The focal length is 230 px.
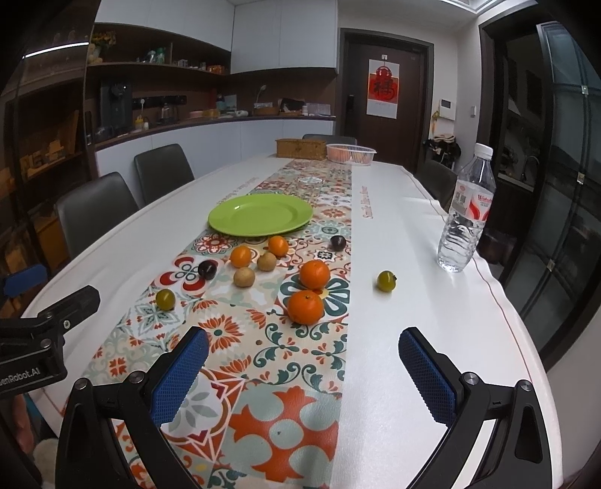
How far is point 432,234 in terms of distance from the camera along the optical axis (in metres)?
0.469

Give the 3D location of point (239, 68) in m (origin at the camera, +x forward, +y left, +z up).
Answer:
(1.599, 0.624, 1.831)

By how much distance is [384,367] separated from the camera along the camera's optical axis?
21.0 cm

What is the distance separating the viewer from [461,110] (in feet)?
5.005

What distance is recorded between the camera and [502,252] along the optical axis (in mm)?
1579

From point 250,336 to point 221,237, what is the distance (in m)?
0.241

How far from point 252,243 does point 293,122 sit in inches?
75.32

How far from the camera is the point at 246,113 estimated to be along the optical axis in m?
1.983

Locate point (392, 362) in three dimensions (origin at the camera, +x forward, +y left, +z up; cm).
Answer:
(21.5, -9.3, -10.9)

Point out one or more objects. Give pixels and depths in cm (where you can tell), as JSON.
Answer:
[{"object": "white cloth", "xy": [400, 238], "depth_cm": 44.2}, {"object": "empty green plate", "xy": [260, 214], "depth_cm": 49.6}, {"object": "water bottle", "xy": [466, 214]}, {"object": "runner", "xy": [150, 321], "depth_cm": 24.2}]

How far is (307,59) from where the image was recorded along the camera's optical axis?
1.485m

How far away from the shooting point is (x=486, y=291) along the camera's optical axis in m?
0.307

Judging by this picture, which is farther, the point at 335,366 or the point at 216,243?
the point at 216,243

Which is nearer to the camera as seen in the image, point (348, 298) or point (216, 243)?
point (348, 298)

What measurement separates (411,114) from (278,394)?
271.1cm

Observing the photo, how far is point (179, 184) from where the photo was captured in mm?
1146

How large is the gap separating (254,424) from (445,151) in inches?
92.12

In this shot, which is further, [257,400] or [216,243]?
[216,243]
